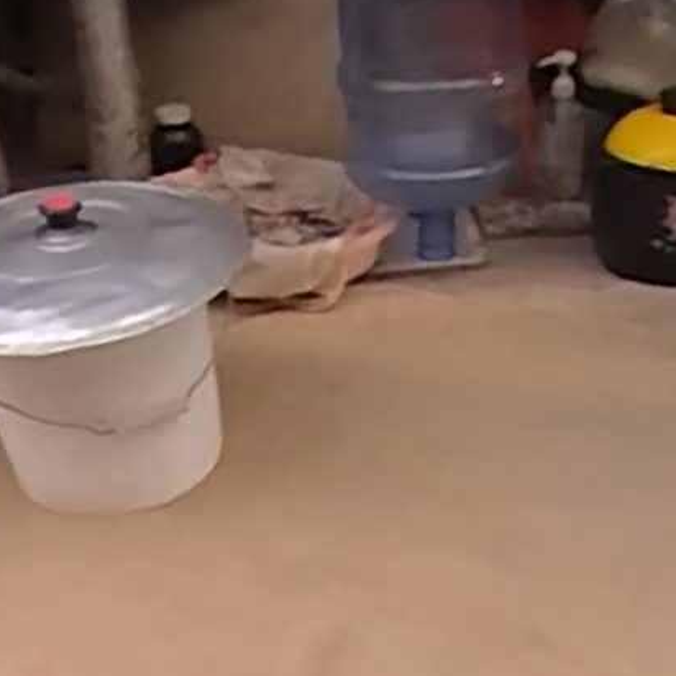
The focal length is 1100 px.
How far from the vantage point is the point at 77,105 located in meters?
1.861

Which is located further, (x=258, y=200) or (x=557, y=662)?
(x=258, y=200)

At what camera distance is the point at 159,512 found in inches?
47.68

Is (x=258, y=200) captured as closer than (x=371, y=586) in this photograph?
No

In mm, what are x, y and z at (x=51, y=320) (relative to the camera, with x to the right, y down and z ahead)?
(-265, -15, 1044)

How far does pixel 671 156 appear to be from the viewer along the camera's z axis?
155.1cm

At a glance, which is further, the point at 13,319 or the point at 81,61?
the point at 81,61

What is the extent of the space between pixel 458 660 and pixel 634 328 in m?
0.610

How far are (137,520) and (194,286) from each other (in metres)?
0.292

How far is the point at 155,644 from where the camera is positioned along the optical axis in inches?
41.07

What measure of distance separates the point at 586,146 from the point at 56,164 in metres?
0.899

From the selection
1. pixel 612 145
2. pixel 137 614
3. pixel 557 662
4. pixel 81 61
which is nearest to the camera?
pixel 557 662

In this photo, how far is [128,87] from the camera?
1.800 meters

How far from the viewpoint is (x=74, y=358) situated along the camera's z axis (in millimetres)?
1128

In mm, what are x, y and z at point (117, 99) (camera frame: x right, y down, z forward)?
(-345, -372, 1796)

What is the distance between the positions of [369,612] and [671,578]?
0.945 feet

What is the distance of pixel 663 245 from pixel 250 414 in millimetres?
632

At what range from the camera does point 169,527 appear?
119.9cm

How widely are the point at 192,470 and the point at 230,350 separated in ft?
1.005

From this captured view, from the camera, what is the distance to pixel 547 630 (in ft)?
3.263

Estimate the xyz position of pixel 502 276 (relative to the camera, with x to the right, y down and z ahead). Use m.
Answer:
(0.247, -0.092, 1.649)

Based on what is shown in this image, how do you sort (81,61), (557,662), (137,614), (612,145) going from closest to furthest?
1. (557,662)
2. (137,614)
3. (612,145)
4. (81,61)

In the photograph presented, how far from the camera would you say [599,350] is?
4.850 ft
